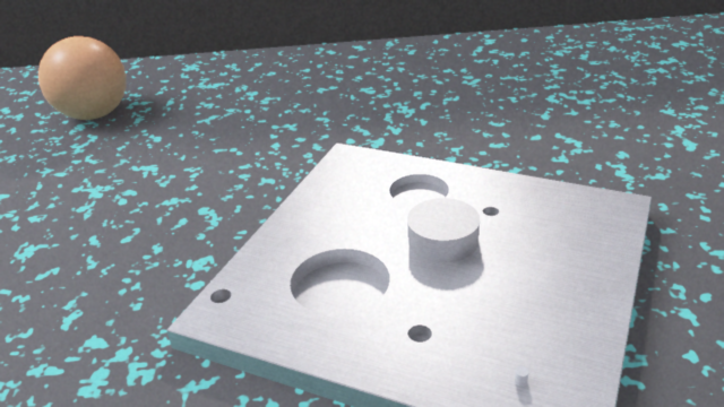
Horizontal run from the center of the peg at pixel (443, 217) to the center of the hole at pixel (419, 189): 5.4cm
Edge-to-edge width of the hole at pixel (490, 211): 1.0cm
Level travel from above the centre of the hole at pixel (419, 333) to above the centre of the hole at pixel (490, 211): 10.9cm
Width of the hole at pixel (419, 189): 3.8cm
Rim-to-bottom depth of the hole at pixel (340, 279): 1.0cm
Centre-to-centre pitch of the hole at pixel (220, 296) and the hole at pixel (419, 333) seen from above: 10.8cm
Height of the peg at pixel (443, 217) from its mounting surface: 1.5cm
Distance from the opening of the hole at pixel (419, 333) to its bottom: 0.6cm
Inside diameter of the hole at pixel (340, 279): 5.4cm
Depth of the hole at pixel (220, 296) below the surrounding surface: 0.7cm
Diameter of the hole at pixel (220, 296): 1.1cm
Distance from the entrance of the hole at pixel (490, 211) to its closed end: 0.5cm
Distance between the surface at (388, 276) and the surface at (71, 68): 31.8cm
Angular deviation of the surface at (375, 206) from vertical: 90 deg
